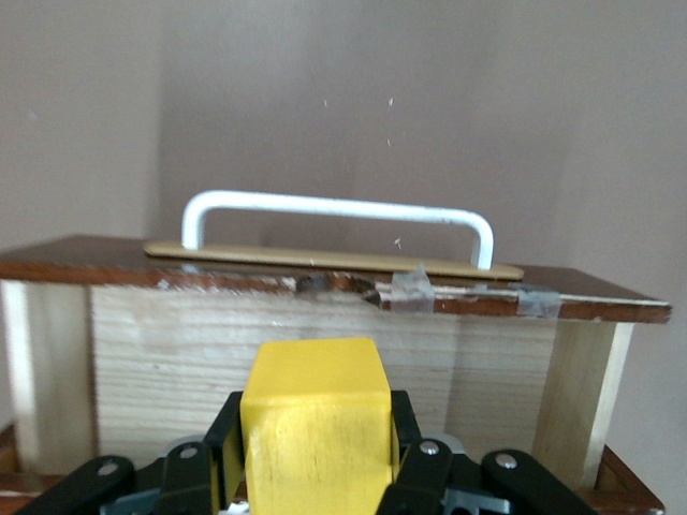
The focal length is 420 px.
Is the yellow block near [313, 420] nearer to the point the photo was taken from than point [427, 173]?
Yes
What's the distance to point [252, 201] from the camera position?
215 millimeters
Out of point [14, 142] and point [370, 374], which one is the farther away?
Point [14, 142]
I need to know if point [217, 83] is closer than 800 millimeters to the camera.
Yes
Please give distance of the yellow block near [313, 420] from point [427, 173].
273 millimeters
